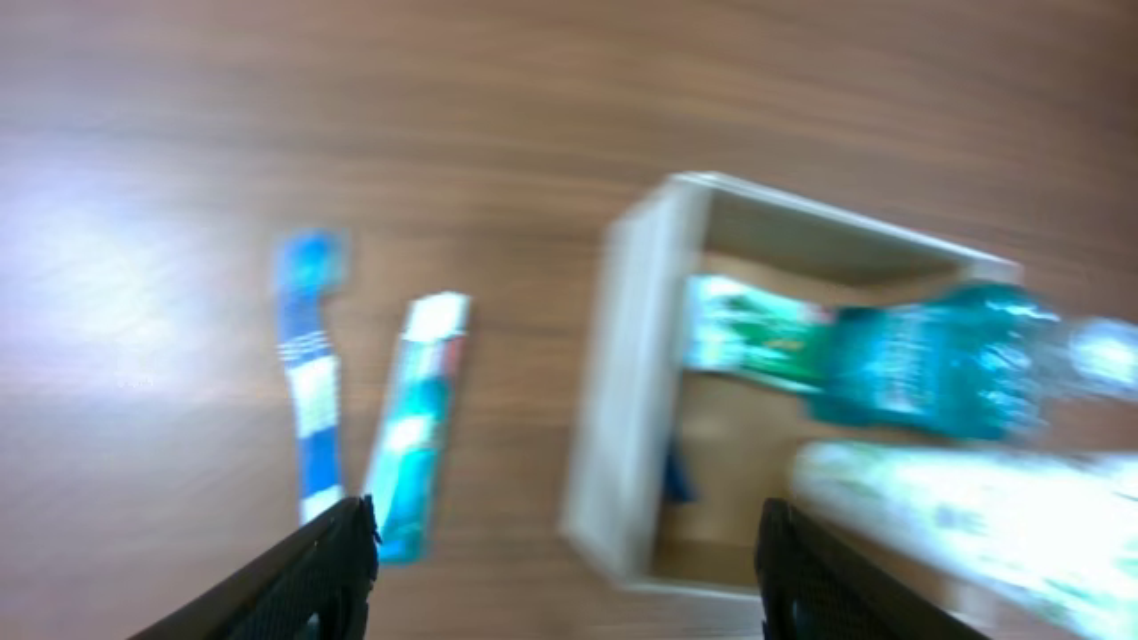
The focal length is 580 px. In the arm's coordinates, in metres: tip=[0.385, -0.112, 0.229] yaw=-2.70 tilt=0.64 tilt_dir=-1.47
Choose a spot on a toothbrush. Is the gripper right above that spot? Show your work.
Toothbrush: pixel (312, 381)
Where the gripper would land: (461, 439)
Error right in the image ≈ -0.082 m
Error up in the image ≈ 0.031 m
Image right, in the arm's axes = (cos(yaw), sin(yaw)) = (cos(-2.70), sin(-2.70)) = (-0.904, -0.427)
Image up, in the arm's axes = (-sin(yaw), cos(yaw)) = (0.427, -0.904)
Move = error right × image right + error up × image up = -0.082 × (-0.904, -0.427) + 0.031 × (0.427, -0.904) = (0.087, 0.007) m
Target = tip + move = (0.385, -0.112) + (0.087, 0.007) = (0.472, -0.105) m
Distance to move = √(0.087² + 0.007²) = 0.087 m
Lined up (within 0.02 m)? 0.087 ≥ 0.02, so no
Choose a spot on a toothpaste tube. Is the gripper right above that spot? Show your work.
Toothpaste tube: pixel (418, 427)
Where the gripper would land: (461, 439)
Error right in the image ≈ -0.024 m
Error up in the image ≈ 0.007 m
Image right, in the arm's axes = (cos(yaw), sin(yaw)) = (cos(-2.70), sin(-2.70)) = (-0.904, -0.427)
Image up, in the arm's axes = (-sin(yaw), cos(yaw)) = (0.427, -0.904)
Move = error right × image right + error up × image up = -0.024 × (-0.904, -0.427) + 0.007 × (0.427, -0.904) = (0.025, 0.004) m
Target = tip + move = (0.385, -0.112) + (0.025, 0.004) = (0.410, -0.108) m
Distance to move = √(0.025² + 0.004²) = 0.025 m
Lined up (within 0.02 m)? 0.025 ≥ 0.02, so no
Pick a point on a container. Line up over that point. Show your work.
Container: pixel (623, 392)
Where the gripper would land: (461, 439)
Error right in the image ≈ 0.070 m
Error up in the image ≈ 0.027 m
Image right, in the arm's axes = (cos(yaw), sin(yaw)) = (cos(-2.70), sin(-2.70)) = (-0.904, -0.427)
Image up, in the arm's axes = (-sin(yaw), cos(yaw)) = (0.427, -0.904)
Move = error right × image right + error up × image up = 0.070 × (-0.904, -0.427) + 0.027 × (0.427, -0.904) = (-0.052, -0.054) m
Target = tip + move = (0.385, -0.112) + (-0.052, -0.054) = (0.333, -0.166) m
Distance to move = √((-0.052)² + (-0.054)²) = 0.075 m
Lined up before moving (within 0.02 m)? 0.075 ≥ 0.02, so no
